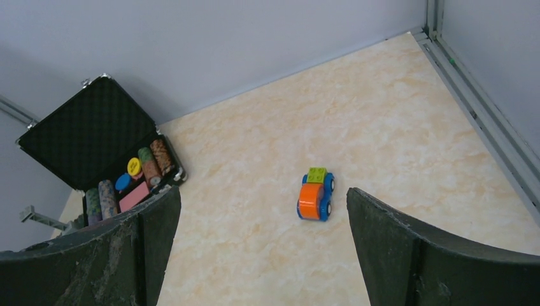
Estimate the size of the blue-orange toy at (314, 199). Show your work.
Actual size ≈ 9.7 cm
Opposite edges: (312, 219), (319, 167)
Size in pixels = sqrt((319 - 312)^2 + (219 - 167)^2) = 52 px
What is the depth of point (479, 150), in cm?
45.9
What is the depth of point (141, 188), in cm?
72.6
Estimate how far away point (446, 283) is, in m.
0.067
